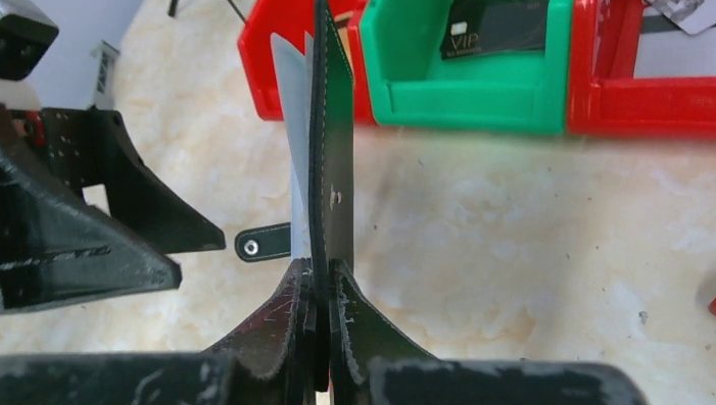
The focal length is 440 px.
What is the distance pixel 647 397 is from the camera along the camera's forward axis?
0.677ft

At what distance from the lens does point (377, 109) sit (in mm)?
301

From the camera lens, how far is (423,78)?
0.33 meters

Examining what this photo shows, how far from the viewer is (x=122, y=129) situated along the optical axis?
28.8 centimetres

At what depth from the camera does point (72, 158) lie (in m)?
0.26

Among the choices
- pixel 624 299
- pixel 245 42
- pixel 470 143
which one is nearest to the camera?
pixel 624 299

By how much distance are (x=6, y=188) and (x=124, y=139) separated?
99 mm

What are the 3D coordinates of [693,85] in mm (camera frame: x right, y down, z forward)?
(151, -53, 206)

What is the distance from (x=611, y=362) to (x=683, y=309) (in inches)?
1.61

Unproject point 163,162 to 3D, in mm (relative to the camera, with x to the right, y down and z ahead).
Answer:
(-217, -44, 481)

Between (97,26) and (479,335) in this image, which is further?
(97,26)

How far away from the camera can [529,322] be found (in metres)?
0.24

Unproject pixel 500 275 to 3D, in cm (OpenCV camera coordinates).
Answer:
(8.2, 4.2, 25.9)

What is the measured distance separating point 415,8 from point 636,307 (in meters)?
0.23

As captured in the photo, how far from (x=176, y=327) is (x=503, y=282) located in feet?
0.90

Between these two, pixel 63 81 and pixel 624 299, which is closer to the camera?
pixel 624 299

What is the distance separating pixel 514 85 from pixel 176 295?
32.4cm

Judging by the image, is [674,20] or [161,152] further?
[161,152]

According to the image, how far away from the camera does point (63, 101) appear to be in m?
0.66

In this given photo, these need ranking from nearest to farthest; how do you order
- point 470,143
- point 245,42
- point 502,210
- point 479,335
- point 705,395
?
1. point 705,395
2. point 479,335
3. point 502,210
4. point 470,143
5. point 245,42

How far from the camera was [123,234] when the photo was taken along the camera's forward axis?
8.08 inches

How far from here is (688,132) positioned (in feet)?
0.70

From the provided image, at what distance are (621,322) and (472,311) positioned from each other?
0.241ft
